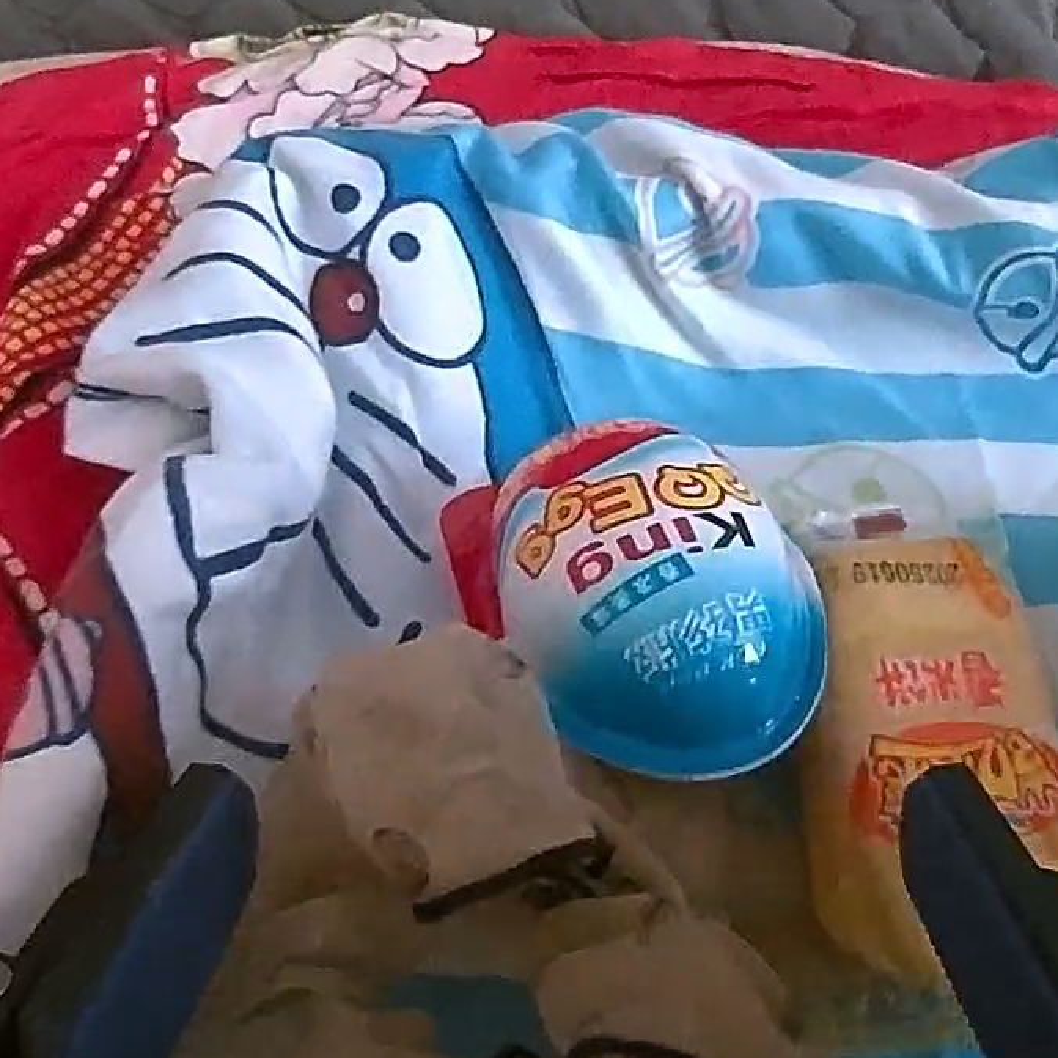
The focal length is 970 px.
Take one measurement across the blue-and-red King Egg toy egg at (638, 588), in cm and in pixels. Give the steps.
True size: about 5.7 cm
Edge pixels: (532, 453), (772, 760)
Size in the image = sqrt((772 - 532)^2 + (760 - 453)^2) = 390 px
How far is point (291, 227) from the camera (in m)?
0.19
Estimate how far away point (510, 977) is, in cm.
10.1
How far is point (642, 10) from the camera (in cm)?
38.4
